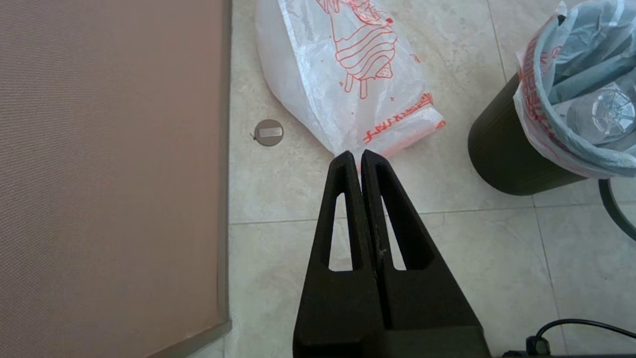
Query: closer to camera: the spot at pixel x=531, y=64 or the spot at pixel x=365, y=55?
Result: The spot at pixel x=531, y=64.
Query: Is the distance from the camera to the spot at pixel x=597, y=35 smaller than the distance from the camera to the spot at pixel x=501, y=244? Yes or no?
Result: Yes.
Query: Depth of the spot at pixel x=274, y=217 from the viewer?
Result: 67.3 centimeters.
